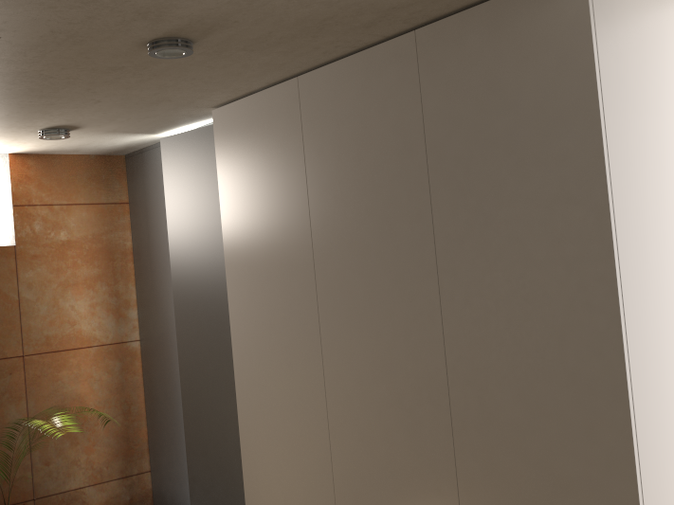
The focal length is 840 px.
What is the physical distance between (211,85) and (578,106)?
194cm

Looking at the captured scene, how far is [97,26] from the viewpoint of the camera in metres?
2.98

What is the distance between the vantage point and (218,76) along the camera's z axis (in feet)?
12.7

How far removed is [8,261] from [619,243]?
13.3ft

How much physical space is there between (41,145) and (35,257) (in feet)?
2.48

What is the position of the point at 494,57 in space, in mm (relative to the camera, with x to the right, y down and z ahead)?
(570, -707, 3023)

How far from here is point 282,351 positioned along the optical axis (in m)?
4.19

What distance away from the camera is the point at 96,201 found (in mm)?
5816

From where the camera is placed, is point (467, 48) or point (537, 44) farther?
point (467, 48)

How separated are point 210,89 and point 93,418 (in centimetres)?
268

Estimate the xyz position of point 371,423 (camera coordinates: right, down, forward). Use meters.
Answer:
(0.15, 0.75, 3.69)

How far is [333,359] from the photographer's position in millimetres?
3867

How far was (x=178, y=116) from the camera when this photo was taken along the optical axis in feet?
15.5

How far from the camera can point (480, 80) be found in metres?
3.08

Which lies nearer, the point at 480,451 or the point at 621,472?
the point at 621,472

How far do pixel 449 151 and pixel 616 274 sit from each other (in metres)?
0.84

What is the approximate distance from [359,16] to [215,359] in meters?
2.52

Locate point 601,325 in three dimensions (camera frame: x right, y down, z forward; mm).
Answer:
(866, 239, 2744)

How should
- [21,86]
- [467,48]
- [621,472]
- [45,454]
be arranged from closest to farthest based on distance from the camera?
[621,472], [467,48], [21,86], [45,454]

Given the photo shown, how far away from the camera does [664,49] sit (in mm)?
2977

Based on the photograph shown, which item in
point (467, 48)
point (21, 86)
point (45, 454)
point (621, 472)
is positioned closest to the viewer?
point (621, 472)

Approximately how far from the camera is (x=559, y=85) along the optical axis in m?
2.81

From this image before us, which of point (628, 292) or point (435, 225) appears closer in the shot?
point (628, 292)
